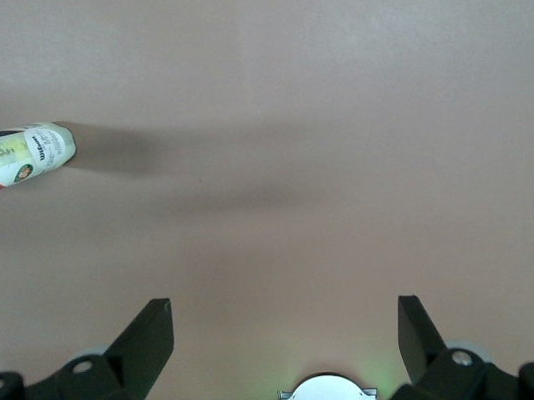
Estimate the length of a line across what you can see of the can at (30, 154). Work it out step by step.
Actual size ≈ 6.8 cm
Edges: (25, 127), (35, 176)
Apparent size = √((35 − 25)² + (176 − 127)²) = 50 px
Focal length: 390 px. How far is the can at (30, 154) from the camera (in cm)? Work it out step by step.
Depth = focal length × actual size / apparent size = 390 × 6.8 / 50 = 53.0 cm
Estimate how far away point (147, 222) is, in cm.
64.7
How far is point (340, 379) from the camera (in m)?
0.70
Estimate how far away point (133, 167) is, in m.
0.62
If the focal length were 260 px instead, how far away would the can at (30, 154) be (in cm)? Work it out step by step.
Depth = focal length × actual size / apparent size = 260 × 6.8 / 50 = 35.4 cm
